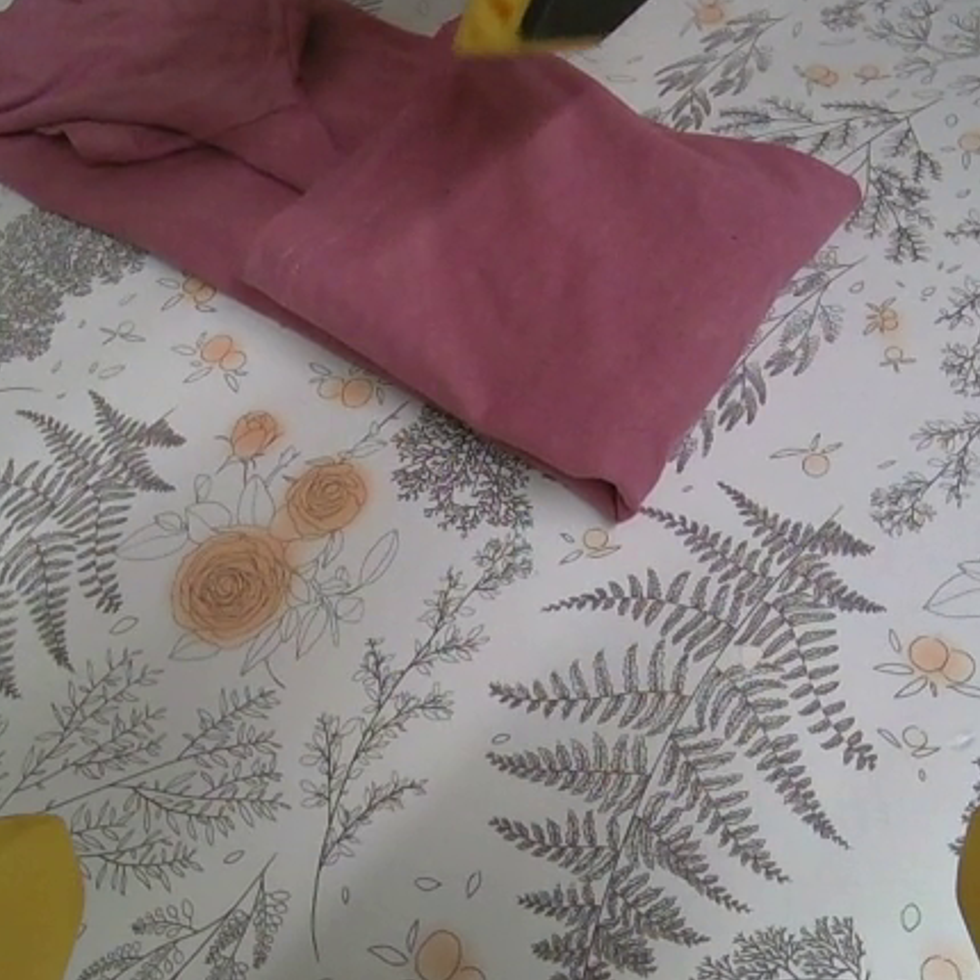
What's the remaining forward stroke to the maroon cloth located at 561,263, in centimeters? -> 25.5 centimeters.
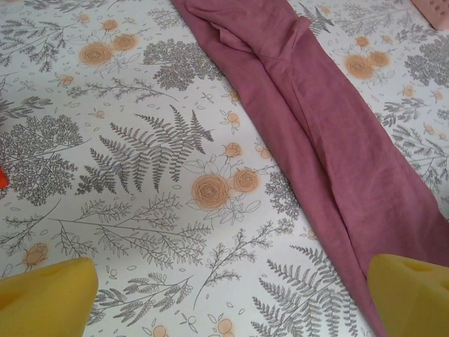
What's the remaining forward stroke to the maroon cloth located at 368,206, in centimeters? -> 18.5 centimeters.
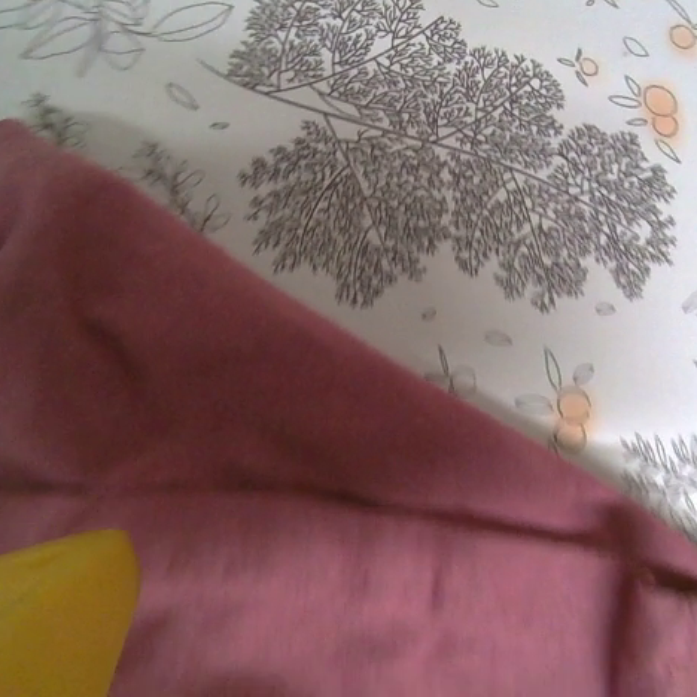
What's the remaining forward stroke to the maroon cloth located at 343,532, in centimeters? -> 2.8 centimeters.
